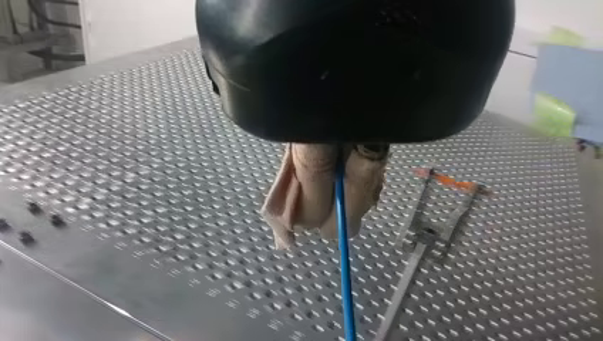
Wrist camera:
> Distance, the spot at pixel (551, 253) to the spot at pixel (438, 201)? Give it in centimetres.
13.4 centimeters
> How much more distant than the spot at pixel (322, 272) is the spot at pixel (551, 253)? Give it in centimetres.
8.3 centimeters
> Quick one: depth of the spot at pixel (132, 152)? Give it in centimetres.
51.5 centimeters
> Estimate the camera's range to the spot at pixel (120, 159). Give it in centimetres.
49.7 centimeters
